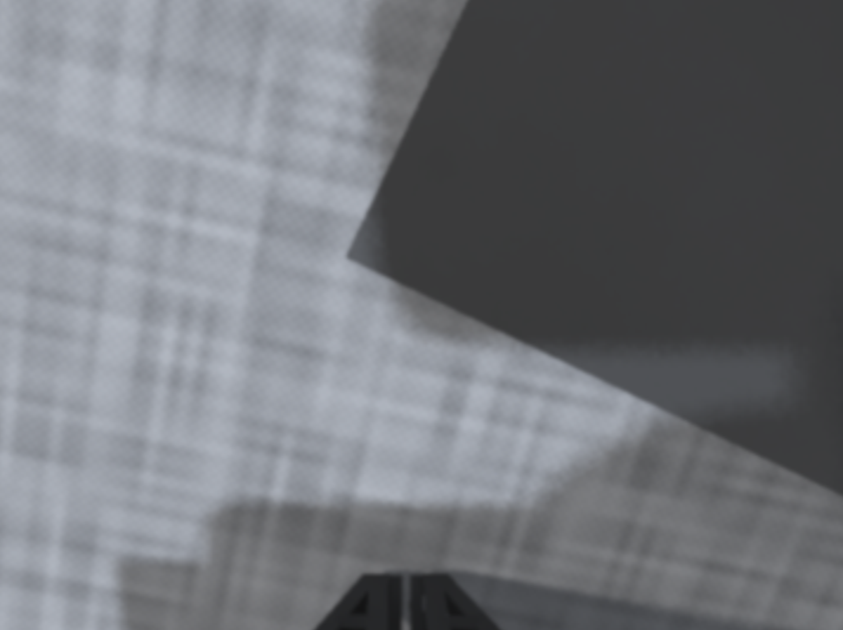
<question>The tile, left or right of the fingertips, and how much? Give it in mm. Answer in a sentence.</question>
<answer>The arm's lateral step to align the jaws with the tile is 36 mm to the right.</answer>
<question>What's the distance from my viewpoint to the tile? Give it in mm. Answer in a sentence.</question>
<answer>The camera sees the tile at a depth of 85 mm.</answer>
